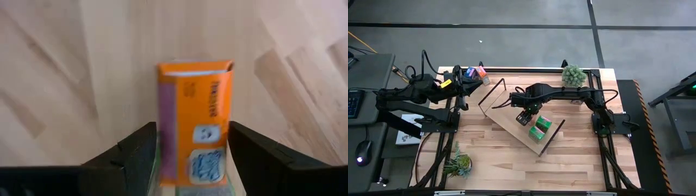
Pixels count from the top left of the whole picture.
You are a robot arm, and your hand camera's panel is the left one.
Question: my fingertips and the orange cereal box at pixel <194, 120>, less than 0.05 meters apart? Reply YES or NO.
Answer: YES

